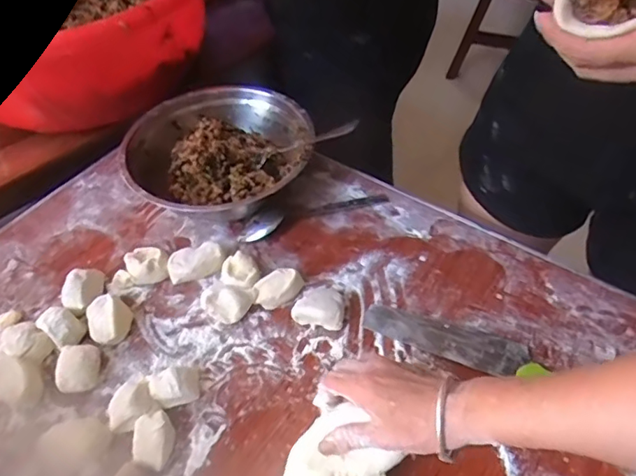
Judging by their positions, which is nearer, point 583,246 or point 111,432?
point 111,432

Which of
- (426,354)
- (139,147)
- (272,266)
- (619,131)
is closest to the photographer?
(619,131)

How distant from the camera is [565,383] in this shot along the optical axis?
330mm

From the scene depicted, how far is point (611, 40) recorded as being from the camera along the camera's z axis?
0.300 m

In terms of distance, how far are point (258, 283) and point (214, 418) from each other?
0.150 meters

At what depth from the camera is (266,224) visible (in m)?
0.641

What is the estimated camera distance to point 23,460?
1.643 feet

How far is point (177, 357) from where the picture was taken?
0.546 metres

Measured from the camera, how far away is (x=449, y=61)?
2364 mm

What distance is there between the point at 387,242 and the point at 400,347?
143 mm

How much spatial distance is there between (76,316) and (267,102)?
0.378 m

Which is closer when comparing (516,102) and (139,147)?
(516,102)

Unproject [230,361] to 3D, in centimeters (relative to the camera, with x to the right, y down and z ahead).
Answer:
(-9.0, 12.7, 54.1)

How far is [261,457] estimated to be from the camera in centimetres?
48.2

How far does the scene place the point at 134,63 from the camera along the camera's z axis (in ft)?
2.209

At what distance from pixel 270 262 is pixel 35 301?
274 mm

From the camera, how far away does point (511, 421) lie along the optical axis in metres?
0.340

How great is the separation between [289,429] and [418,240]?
0.274 m

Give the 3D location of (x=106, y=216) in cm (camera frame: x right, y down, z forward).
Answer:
(-28.1, -2.9, 70.0)

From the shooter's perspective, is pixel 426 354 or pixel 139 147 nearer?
pixel 426 354

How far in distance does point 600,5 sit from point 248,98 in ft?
1.706

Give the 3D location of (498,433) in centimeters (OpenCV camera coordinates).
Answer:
(11.9, 12.9, 34.7)

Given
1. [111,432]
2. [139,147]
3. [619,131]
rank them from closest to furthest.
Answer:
[619,131], [111,432], [139,147]
